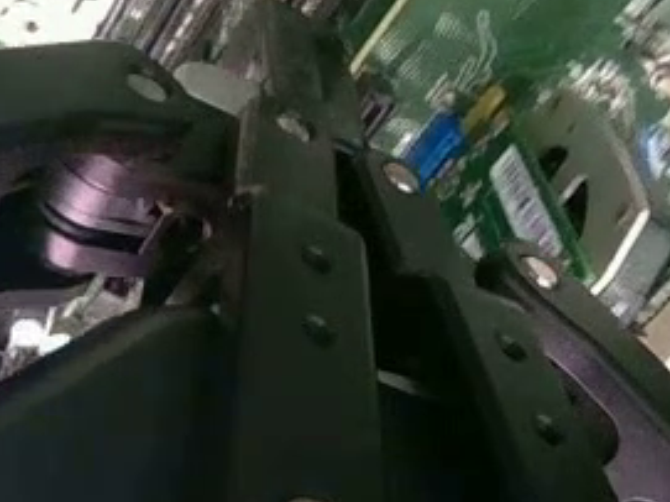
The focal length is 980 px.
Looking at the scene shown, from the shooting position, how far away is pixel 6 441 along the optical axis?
0.229 feet

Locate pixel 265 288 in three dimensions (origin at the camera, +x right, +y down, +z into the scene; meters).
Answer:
(-0.006, 0.003, 0.090)

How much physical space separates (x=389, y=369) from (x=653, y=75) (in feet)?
0.448

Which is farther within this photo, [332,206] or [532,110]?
[532,110]

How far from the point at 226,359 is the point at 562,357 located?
0.173 ft

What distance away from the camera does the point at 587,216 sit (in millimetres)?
173

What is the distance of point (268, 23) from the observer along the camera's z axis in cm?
15.7

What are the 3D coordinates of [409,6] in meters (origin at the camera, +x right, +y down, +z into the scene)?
(0.016, -0.052, 0.206)

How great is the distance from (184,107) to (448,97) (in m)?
0.109

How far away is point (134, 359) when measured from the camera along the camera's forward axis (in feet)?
0.272

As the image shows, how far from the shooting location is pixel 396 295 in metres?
0.114

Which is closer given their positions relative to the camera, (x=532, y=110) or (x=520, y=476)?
(x=520, y=476)

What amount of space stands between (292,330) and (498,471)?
20 millimetres

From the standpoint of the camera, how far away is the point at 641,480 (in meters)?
0.115

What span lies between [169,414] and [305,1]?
0.137 metres

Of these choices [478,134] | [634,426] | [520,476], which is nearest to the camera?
[520,476]

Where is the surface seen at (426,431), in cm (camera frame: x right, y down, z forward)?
(0.8, 1.6, 9.6)

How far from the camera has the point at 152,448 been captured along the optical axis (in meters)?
0.076

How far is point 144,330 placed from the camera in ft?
0.285

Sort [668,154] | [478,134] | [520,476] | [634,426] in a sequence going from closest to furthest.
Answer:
[520,476], [634,426], [478,134], [668,154]

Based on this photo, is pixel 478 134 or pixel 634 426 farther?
pixel 478 134

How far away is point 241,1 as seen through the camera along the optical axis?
0.200m
